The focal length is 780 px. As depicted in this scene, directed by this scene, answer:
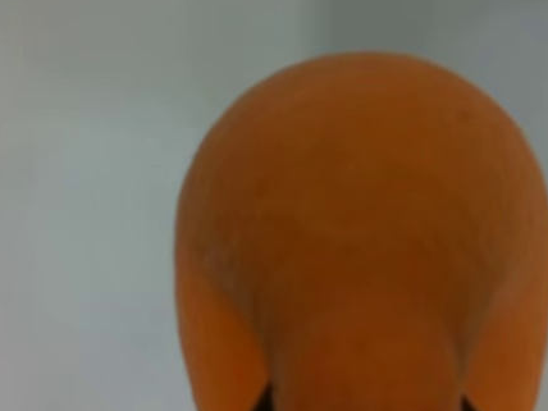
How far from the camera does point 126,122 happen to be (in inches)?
8.14

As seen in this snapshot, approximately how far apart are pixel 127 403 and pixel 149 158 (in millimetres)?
68

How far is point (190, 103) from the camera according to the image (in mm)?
205

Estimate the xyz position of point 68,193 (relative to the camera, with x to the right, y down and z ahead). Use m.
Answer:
(-0.054, -0.003, 0.211)

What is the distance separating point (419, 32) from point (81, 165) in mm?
95

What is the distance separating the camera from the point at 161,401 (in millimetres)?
218

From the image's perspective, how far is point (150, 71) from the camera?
0.204m

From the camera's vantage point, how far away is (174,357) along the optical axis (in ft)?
0.709

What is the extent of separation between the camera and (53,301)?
0.709 feet

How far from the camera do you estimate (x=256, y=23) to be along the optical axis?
0.655 feet

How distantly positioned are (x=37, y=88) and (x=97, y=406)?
87 mm

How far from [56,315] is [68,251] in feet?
0.059

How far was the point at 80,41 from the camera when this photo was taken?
0.204 meters

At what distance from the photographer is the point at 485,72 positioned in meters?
0.193

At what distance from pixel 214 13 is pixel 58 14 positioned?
40mm

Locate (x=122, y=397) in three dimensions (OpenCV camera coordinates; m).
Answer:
(-0.041, 0.052, 0.218)

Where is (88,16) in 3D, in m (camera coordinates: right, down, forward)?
(-0.047, -0.048, 0.203)

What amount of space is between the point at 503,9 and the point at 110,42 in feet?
0.328
